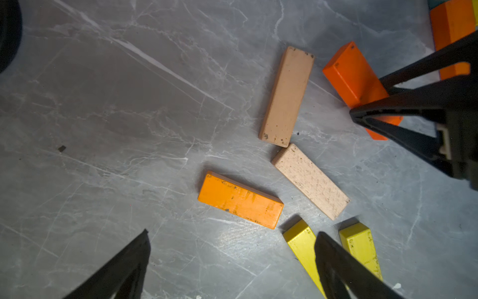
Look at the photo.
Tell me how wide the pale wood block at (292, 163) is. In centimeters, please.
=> 2.9 cm
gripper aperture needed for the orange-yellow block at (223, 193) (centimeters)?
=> 3.0 cm
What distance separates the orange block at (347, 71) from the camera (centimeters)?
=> 14.7 cm
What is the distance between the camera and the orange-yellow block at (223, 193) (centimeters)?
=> 16.8 cm
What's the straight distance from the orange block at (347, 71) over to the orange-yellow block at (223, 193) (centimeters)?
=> 15.5 cm
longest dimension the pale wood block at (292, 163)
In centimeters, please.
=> 9.0 cm
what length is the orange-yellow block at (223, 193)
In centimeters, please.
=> 8.5 cm
